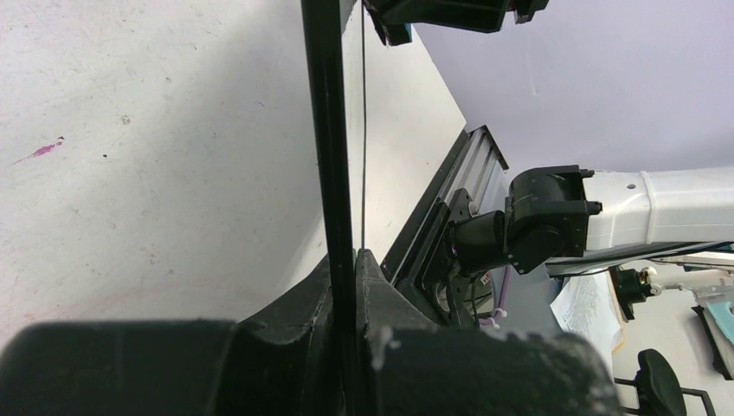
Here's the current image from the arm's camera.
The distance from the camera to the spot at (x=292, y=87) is 321 mm.
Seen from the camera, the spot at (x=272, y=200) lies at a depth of 269 mm.
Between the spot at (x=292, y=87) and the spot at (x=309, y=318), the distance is 278 mm.
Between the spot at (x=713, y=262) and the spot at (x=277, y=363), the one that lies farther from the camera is the spot at (x=713, y=262).
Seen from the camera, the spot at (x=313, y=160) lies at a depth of 313 mm.
